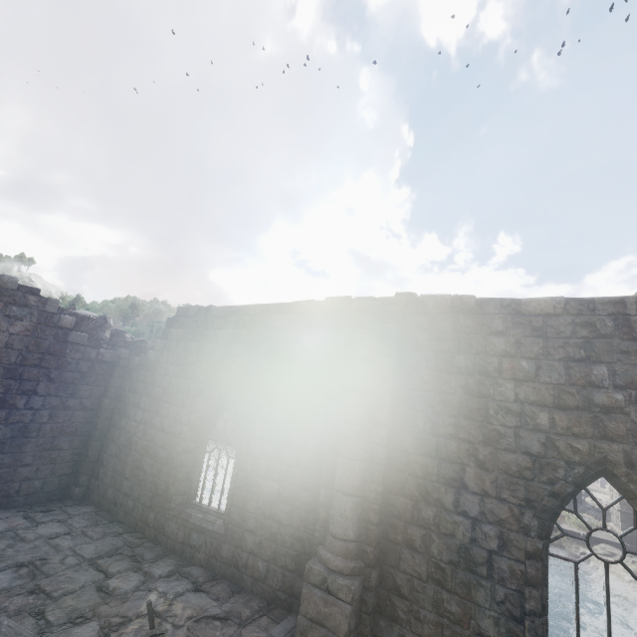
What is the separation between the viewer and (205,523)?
8234 mm

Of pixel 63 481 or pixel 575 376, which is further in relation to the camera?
pixel 63 481

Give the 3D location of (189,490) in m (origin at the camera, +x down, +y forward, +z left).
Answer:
(4.90, 9.09, 3.68)

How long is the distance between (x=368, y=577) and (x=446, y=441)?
2874 millimetres

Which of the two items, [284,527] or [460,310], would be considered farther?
[284,527]

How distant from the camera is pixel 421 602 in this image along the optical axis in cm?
565

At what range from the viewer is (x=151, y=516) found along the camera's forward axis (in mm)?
9133

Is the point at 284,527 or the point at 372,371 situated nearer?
the point at 372,371

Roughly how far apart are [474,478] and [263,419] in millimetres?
4916

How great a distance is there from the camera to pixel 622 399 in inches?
201

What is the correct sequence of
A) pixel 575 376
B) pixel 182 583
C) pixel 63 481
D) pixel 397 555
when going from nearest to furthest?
pixel 575 376 → pixel 397 555 → pixel 182 583 → pixel 63 481

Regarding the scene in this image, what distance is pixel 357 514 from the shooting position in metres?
6.14

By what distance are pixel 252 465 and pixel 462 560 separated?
192 inches

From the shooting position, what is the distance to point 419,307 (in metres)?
6.98

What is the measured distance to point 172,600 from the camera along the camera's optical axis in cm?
661

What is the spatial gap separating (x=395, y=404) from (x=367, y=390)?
28.3 inches

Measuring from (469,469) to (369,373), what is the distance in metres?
2.48

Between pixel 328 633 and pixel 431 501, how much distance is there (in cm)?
284

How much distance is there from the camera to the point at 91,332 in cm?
1363

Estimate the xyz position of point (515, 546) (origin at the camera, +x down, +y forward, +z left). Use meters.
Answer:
(3.75, 5.23, -3.23)

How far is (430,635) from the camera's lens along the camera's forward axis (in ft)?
17.9

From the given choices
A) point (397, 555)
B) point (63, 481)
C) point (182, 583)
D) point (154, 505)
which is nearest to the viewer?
point (397, 555)

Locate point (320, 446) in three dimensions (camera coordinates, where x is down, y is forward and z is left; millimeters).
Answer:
(2943, 7328, -57)
